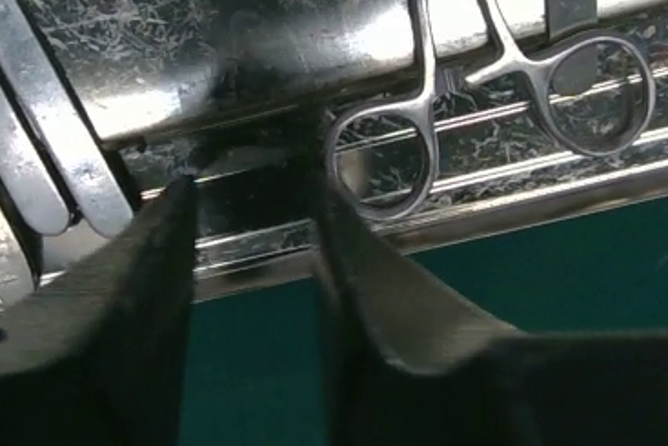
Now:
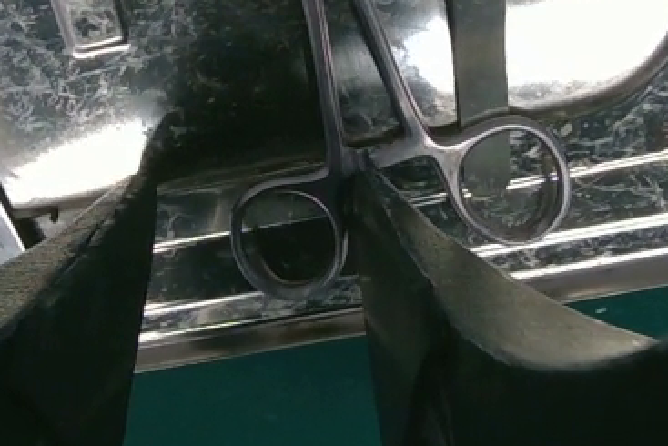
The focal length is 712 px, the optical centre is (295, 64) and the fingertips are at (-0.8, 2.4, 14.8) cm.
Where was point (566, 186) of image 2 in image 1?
[652, 92]
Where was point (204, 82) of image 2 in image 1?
[296, 0]
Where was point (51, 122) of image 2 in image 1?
[140, 50]
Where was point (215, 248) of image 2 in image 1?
[306, 168]
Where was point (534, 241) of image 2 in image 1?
[618, 147]
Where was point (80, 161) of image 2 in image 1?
[169, 88]
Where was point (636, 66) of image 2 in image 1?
out of view
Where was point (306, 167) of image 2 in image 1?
[397, 85]
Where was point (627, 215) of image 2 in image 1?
out of view
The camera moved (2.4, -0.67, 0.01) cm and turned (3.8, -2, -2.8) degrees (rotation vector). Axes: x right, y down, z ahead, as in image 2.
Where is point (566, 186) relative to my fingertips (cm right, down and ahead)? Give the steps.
Same point in image 1: (652, 92)
Lens distortion: small
Without the rotation = (652, 92) rotated by (-3.8, 2, 2.8) degrees = (683, 159)
Parallax in x = 683 - 566 = 117 px
Pixels from centre = 683 - 295 = 388 px
Depth = (focal length * move right - pixels from centre * move ahead) / parallax = (712 * 2.4 - 388 * 0.01) / 117 = (1708.8 - 3.88) / 117 = 1704.92 / 117 = 14.6 cm
Right of the camera = (x - centre x) * depth / focal length = (566 - 295) * 14.6 / 712 = 5.6 cm
Down from the camera = (y - centre y) * depth / focal length = (186 - 64) * 14.6 / 712 = 2.5 cm
From the fingertips = (right, down, depth) - fingertips = (5.6, 2.5, 14.6) - (-0.8, 2.4, 14.8) = (6.4, 0.1, -0.2) cm
Between the fingers? no
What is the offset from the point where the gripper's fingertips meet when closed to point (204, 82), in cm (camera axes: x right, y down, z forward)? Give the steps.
Same point in image 1: (296, 0)
Lens distortion: small
Without the rotation = (296, 0) rotated by (-3.8, 2, 2.8) degrees = (323, 48)
Parallax in x = 323 - 204 = 119 px
Pixels from centre = 323 - 295 = 28 px
Depth = (focal length * move right - pixels from centre * move ahead) / parallax = (712 * 2.4 - 28 * 0.01) / 119 = (1708.8 - 0.28) / 119 = 1708.52 / 119 = 14.4 cm
Right of the camera = (x - centre x) * depth / focal length = (204 - 295) * 14.4 / 712 = -1.8 cm
Down from the camera = (y - centre y) * depth / focal length = (82 - 64) * 14.4 / 712 = 0.4 cm
From the fingertips = (right, down, depth) - fingertips = (-1.8, 0.4, 14.4) - (-0.8, 2.4, 14.8) = (-1.0, -2.0, -0.4) cm
Between the fingers? maybe
